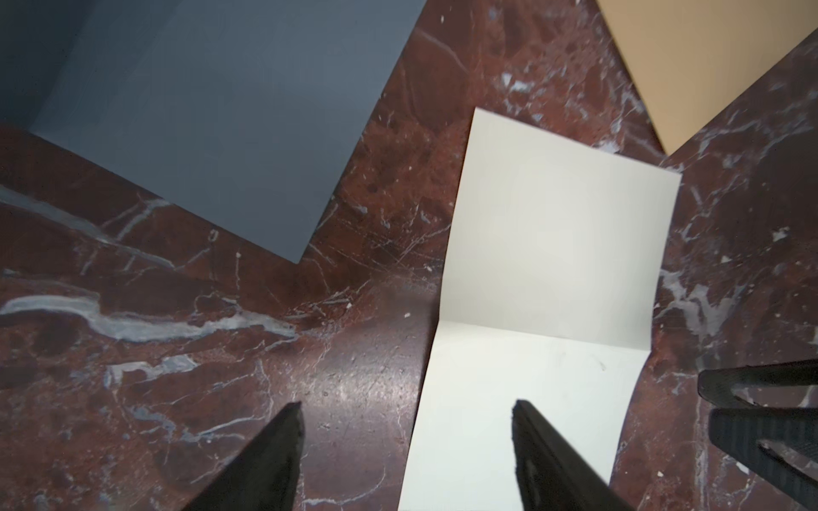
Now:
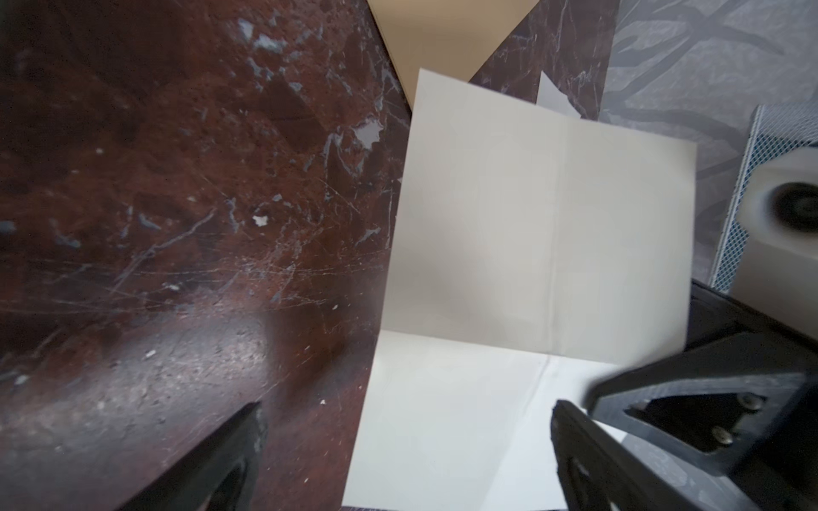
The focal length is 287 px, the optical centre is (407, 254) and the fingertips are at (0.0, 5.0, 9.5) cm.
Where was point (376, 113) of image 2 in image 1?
[612, 135]
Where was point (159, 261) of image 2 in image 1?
[425, 246]
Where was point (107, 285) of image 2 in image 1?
[396, 256]
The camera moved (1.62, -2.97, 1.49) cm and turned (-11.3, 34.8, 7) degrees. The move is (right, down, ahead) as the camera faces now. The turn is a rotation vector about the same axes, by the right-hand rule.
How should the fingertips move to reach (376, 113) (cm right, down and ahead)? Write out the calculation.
In image 1: (612, 135)
Lens distortion: small
With the camera's turn undone = (612, 135) rotated by (11.3, -34.8, -7) degrees = (402, 79)
Shift in y = 79 - 113 = -34 px
Pixels from centre = 79 - 254 = -175 px
Depth = (focal length × move down - pixels from centre × move ahead) / shift = (287 × (-2.97) - (-175) × 1.49) / (-34) = (-852.39 - (-260.75)) / (-34) = -591.64 / (-34) = 17.4 cm
Right of the camera ≈ -1.8 cm
Down from the camera ≈ -8.0 cm
Offset = (right, down, depth) - fingertips = (-1.8, -8.0, 17.4) - (0.0, 5.0, 9.5) = (-1.8, -13.0, 7.9) cm
Would the fingertips close on that exact spot? no
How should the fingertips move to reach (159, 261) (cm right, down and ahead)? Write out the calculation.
In image 1: (425, 246)
Lens distortion: small
With the camera's turn undone = (425, 246) rotated by (11.3, -34.8, -7) degrees = (225, 190)
Shift in y = 190 - 261 = -71 px
Pixels from centre = 190 - 254 = -64 px
Depth = (focal length × move down - pixels from centre × move ahead) / shift = (287 × (-2.97) - (-64) × 1.49) / (-71) = (-852.39 - (-95.36)) / (-71) = -757.03 / (-71) = 10.7 cm
Right of the camera = (x - centre x) × depth / focal length = (159 - 407) × 10.7 / 287 = -9.2 cm
Down from the camera = (y - centre y) × depth / focal length = (261 - 254) × 10.7 / 287 = 0.3 cm
Offset = (right, down, depth) - fingertips = (-9.2, 0.3, 10.7) - (0.0, 5.0, 9.5) = (-9.2, -4.7, 1.2) cm
Would the fingertips close on that exact spot? no
